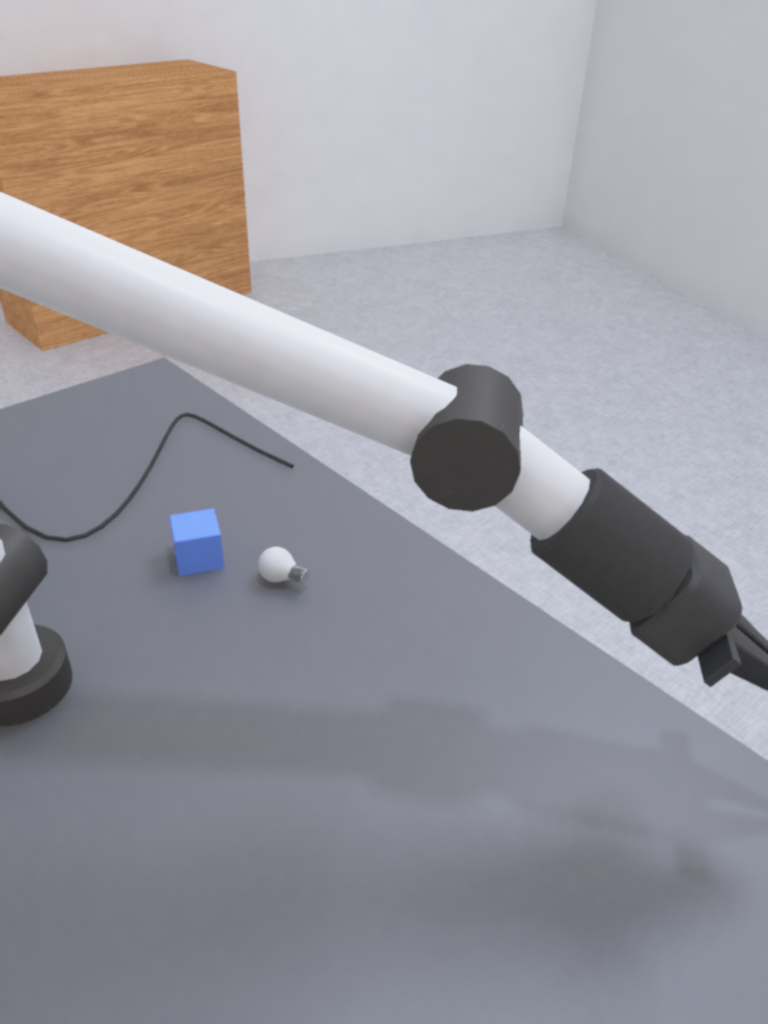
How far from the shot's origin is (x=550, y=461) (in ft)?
1.505

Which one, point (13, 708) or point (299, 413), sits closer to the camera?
point (13, 708)

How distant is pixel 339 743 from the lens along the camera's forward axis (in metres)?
0.601

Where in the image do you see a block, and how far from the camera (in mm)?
(197, 542), 728 mm

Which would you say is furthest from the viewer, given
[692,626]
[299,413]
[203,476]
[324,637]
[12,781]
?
[299,413]

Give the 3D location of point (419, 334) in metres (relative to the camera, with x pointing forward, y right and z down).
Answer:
(3.097, 0.134, -0.671)

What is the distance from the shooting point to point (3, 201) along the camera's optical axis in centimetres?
41.0

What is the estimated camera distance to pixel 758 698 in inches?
66.90

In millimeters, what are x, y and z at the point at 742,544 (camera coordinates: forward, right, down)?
(2115, 926, 84)

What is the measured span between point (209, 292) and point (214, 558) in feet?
1.180

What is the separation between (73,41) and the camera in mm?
2954

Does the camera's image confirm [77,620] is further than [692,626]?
Yes

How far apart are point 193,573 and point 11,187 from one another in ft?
7.678

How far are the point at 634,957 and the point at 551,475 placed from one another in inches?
11.43

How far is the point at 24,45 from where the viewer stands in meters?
2.905

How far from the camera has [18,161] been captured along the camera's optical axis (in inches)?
100.41

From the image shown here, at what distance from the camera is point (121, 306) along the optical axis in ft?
1.369

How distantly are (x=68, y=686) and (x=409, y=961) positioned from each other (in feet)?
1.064
